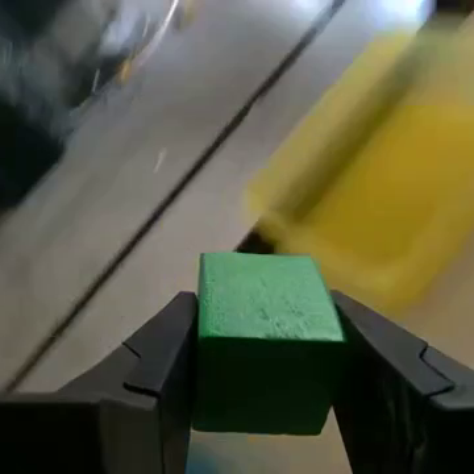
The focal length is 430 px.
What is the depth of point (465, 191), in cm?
23.8
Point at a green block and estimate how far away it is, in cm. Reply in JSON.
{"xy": [271, 340], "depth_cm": 8.0}
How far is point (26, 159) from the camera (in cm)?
263.0
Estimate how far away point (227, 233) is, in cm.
161.2
